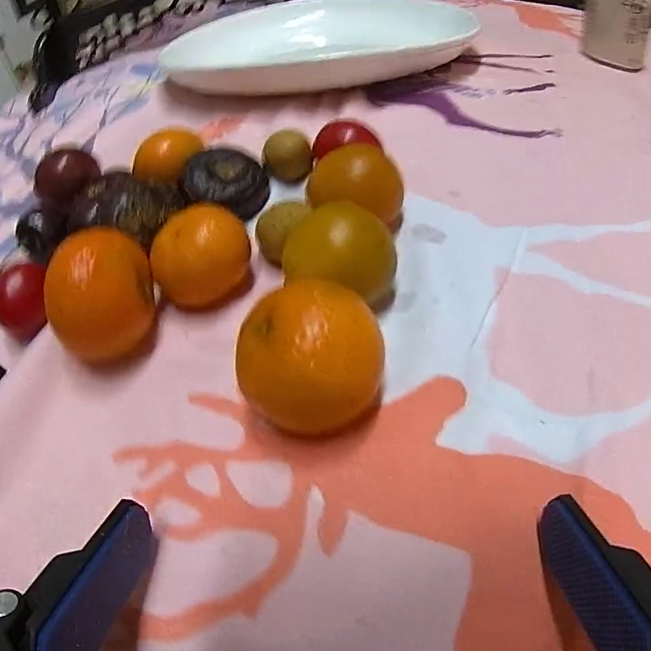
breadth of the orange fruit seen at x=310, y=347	3.9 cm.
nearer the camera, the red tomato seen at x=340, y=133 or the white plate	The red tomato.
